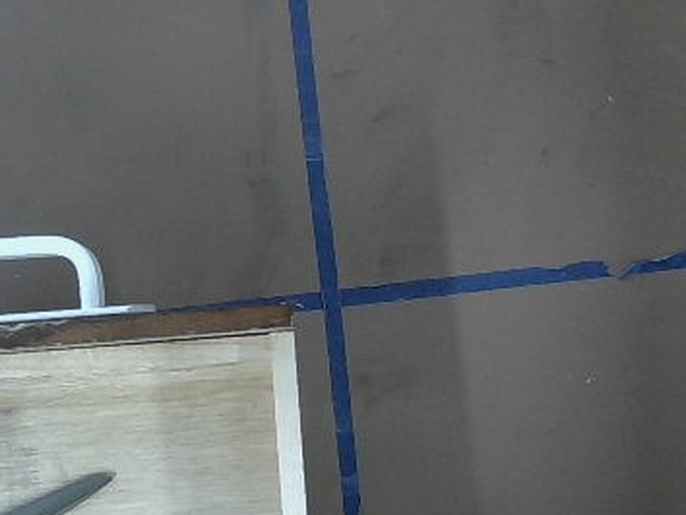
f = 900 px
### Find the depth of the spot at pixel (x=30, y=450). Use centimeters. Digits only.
36.9

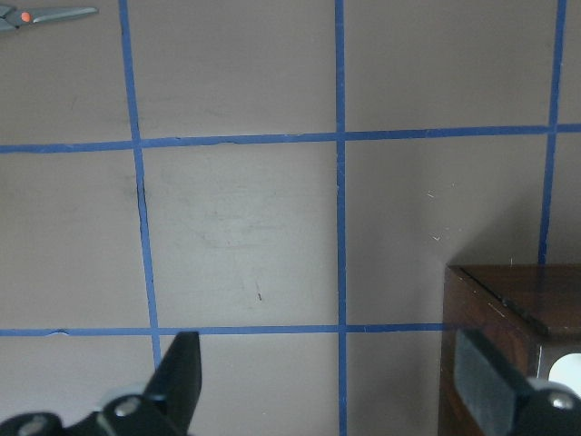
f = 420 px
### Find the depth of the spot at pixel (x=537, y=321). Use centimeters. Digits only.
34.7

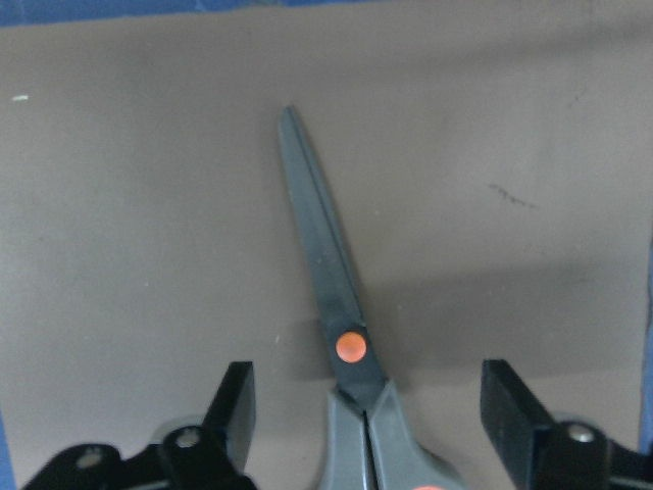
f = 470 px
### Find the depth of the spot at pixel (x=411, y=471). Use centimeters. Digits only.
16.3

